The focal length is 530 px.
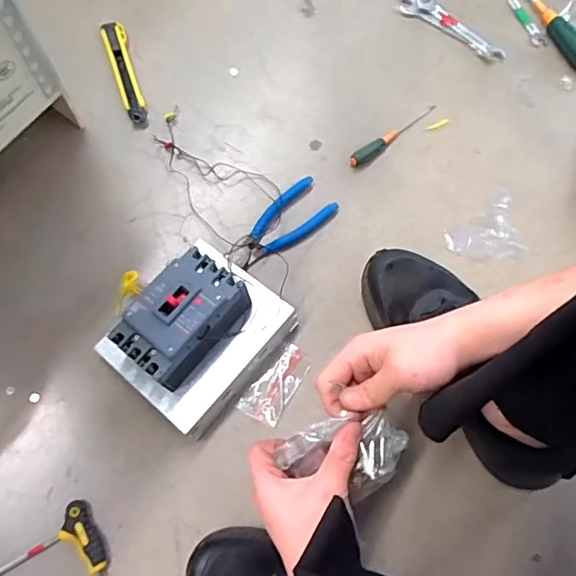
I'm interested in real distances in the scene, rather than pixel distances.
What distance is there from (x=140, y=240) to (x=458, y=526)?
49.1 centimetres

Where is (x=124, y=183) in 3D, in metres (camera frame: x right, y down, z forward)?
(-0.205, -0.131, 0.672)

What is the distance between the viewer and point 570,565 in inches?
22.48

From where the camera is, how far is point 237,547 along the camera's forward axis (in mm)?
527

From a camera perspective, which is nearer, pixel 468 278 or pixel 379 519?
pixel 379 519

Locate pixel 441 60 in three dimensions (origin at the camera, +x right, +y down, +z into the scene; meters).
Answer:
(0.212, -0.314, 0.736)

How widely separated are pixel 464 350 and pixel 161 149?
458 millimetres

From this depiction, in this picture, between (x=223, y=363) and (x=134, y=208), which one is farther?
(x=134, y=208)

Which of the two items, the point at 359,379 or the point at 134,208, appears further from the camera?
the point at 134,208

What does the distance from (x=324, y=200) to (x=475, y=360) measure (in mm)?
315

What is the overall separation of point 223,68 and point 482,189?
1.252 ft

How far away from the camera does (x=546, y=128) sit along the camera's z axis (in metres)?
0.718

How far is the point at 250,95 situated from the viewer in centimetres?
71.7

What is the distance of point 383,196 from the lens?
680 mm

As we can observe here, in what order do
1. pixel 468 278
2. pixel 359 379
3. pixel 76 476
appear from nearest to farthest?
pixel 359 379 < pixel 76 476 < pixel 468 278

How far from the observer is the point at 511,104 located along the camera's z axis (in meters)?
0.724

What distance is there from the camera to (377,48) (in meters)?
0.737

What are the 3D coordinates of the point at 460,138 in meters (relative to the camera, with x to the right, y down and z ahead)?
(0.227, -0.197, 0.704)

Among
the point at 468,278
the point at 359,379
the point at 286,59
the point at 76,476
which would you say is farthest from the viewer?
the point at 286,59

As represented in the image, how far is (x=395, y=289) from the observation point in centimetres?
59.1

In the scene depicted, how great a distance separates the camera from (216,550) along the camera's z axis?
520 millimetres

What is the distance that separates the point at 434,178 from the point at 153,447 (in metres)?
0.475

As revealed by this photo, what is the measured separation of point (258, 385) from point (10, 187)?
38.6 cm
